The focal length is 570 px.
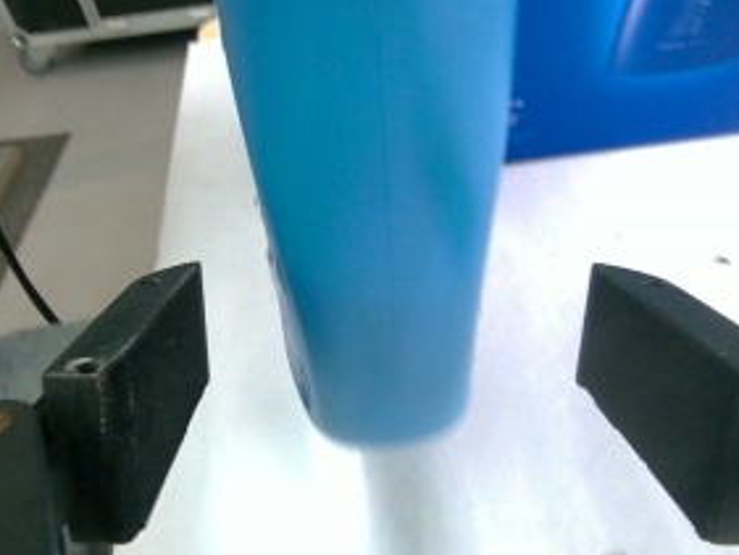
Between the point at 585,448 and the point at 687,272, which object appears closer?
the point at 585,448

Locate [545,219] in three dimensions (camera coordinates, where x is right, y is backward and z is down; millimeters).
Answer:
(85, -282, -28)

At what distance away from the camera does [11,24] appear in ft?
6.36

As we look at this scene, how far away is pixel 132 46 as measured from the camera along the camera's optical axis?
2082 mm

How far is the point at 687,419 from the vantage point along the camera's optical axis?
0.08m

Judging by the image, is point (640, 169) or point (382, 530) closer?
point (382, 530)

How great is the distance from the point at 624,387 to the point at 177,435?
70 millimetres

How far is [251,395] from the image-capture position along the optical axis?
226 millimetres

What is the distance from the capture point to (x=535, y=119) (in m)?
0.29

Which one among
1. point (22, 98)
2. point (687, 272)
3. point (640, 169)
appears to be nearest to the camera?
point (687, 272)

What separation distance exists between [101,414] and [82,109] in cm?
200.8

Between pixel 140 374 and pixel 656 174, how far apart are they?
293mm

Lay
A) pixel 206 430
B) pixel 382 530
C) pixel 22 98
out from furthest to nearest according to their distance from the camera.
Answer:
1. pixel 22 98
2. pixel 206 430
3. pixel 382 530

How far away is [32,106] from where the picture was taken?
1.81m

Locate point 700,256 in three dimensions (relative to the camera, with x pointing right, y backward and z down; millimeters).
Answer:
(147, -260, -9)

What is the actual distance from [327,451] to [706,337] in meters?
0.16

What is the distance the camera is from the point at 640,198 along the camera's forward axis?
0.29 meters

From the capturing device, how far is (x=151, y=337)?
0.262ft

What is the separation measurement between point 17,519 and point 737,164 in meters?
0.34

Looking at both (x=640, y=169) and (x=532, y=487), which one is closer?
(x=532, y=487)

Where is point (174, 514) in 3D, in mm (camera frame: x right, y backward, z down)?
(-68, -196, 82)

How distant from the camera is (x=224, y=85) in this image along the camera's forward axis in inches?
15.52

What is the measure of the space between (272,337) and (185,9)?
2.07 m
